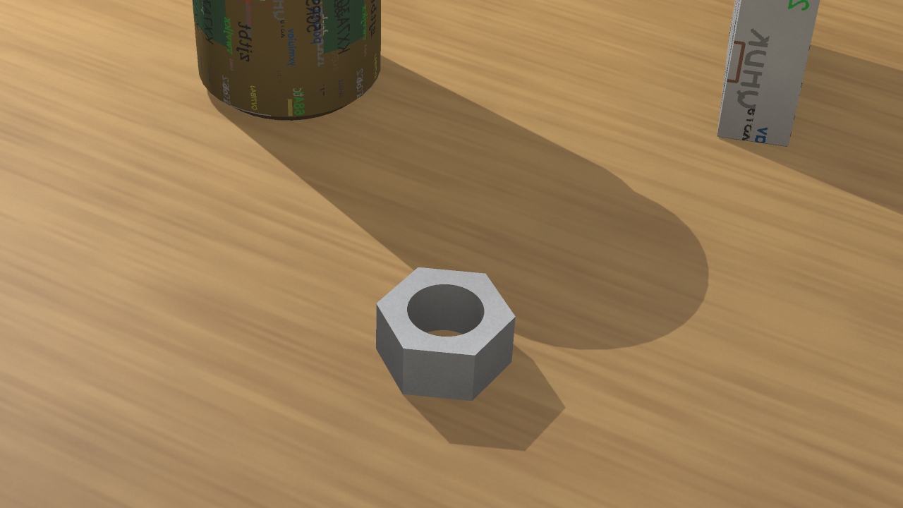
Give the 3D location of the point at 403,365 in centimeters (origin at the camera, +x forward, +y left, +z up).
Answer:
(48.4, 1.5, -3.5)

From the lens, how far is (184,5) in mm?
663

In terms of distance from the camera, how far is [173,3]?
0.664 m

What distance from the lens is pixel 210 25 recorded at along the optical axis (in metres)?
0.580

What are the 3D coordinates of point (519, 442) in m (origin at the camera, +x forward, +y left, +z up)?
(0.478, -0.021, -0.058)

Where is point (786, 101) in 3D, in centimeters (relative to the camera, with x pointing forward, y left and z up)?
(58.6, -12.6, 5.7)

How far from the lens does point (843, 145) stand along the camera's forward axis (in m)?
0.602

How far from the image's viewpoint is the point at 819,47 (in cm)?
65.4

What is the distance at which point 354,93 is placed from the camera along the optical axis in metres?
0.601

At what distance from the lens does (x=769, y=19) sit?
56.5 cm

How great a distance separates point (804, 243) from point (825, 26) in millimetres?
150

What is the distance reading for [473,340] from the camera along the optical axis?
1.583 feet

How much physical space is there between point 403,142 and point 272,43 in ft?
0.206

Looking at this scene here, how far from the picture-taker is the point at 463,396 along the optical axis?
0.490m

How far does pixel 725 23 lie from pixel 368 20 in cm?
16.8

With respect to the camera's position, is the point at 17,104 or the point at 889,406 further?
the point at 17,104

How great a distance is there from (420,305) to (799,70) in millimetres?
178

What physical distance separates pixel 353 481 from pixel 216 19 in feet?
0.654

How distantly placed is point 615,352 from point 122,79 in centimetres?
23.8

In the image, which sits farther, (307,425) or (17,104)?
(17,104)
